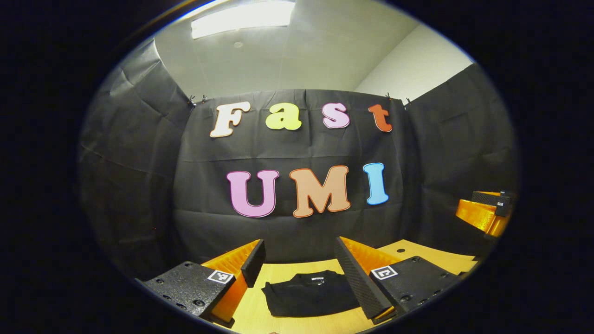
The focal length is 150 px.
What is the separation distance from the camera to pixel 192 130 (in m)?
0.85

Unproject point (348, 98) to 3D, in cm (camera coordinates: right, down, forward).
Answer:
(38.9, -60.3, 94.1)

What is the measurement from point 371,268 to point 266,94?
117.2 centimetres

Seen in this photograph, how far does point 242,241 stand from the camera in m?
0.68

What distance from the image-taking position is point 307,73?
5.803ft

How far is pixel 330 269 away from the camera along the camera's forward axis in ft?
1.86

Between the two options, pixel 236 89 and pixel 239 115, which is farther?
pixel 236 89

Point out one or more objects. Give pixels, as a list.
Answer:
- wooden table [431, 256]
- black garment [310, 293]

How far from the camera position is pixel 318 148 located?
846 mm

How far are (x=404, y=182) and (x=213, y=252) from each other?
4.247ft

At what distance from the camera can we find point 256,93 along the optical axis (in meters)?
0.96

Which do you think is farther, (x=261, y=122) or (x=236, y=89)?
(x=236, y=89)

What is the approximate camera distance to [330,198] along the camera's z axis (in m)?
0.77

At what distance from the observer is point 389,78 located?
1222 mm

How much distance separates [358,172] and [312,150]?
1.013ft

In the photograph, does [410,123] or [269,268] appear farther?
[410,123]

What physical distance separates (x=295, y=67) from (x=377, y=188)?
6.694ft

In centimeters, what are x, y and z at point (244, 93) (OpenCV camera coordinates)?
(-41.1, -67.1, 96.3)
